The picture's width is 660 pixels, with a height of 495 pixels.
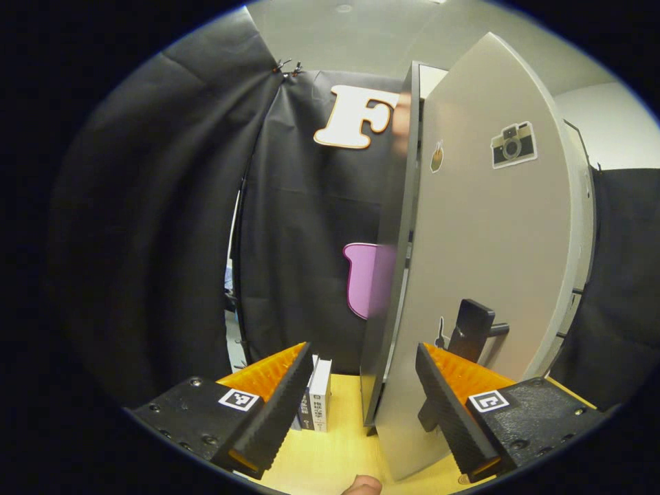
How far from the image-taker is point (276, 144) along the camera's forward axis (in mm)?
619

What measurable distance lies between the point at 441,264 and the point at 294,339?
2.083ft

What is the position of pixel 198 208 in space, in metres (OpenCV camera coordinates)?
(-0.346, -0.112, 0.490)

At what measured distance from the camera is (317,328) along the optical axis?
684mm

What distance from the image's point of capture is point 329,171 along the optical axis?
2.049ft

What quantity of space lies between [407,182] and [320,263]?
416 millimetres

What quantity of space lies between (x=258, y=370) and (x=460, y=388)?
110 mm

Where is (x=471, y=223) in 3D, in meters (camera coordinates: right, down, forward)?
(0.126, -0.025, 0.166)

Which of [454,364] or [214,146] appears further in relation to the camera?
[214,146]

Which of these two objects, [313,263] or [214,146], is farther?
[313,263]

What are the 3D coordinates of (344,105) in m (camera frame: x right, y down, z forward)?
(0.024, -0.539, 0.594)

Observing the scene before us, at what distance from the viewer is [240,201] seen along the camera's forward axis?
2.017 ft

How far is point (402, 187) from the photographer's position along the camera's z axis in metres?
0.32

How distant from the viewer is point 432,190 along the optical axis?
25.3cm

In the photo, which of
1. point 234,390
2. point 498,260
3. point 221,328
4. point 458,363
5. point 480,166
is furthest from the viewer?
point 221,328

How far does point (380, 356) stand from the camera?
1.046 feet

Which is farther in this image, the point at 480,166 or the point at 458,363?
the point at 480,166

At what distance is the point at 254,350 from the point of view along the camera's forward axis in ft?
2.25

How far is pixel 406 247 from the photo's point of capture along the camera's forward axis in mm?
300

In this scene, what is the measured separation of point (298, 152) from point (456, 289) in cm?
63.2

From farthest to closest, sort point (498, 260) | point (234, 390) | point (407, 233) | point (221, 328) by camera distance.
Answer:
point (221, 328)
point (407, 233)
point (498, 260)
point (234, 390)

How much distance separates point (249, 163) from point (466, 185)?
24.13 inches

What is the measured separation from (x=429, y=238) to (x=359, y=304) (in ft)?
1.48
